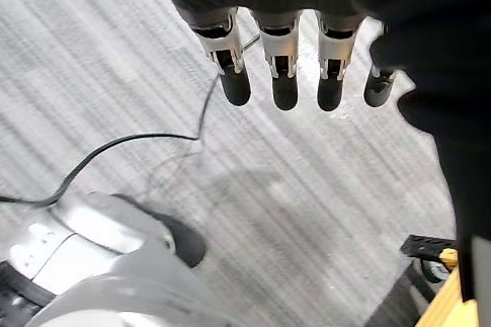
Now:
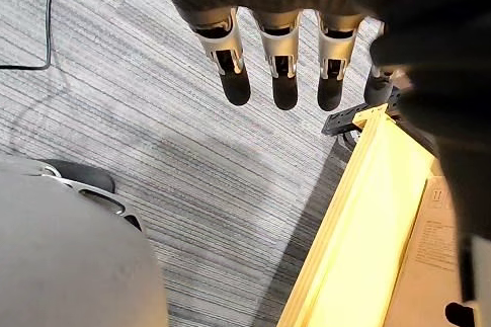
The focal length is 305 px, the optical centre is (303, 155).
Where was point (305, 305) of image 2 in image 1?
out of view
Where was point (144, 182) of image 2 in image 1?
[228, 255]
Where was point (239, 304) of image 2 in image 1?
out of view
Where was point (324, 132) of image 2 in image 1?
[402, 250]
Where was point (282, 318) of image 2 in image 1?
out of view
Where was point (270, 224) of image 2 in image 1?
out of view
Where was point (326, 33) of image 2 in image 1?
on the gripper
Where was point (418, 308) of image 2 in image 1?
out of view
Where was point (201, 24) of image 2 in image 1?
on the gripper
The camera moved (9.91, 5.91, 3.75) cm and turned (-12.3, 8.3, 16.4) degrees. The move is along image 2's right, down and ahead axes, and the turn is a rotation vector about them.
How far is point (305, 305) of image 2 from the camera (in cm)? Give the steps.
Same point in image 1: out of view, so can't triangulate
Depth: about 44.0 cm
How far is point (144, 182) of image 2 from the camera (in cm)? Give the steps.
Same point in image 1: (228, 255)
Lens distortion: small
Without the rotation = (228, 255) rotated by (12.3, -8.3, -16.4) degrees = (207, 212)
Disparity in x = 207 - 144 = 63 px
Pixels from centre = 207 - 303 = -96 px
Depth = (focal length * move right - pixels from centre * move ahead) / disparity = (305 * 9.91 - (-96) * 3.75) / 63 = (3022.55 - (-360)) / 63 = 3382.55 / 63 = 53.7 cm
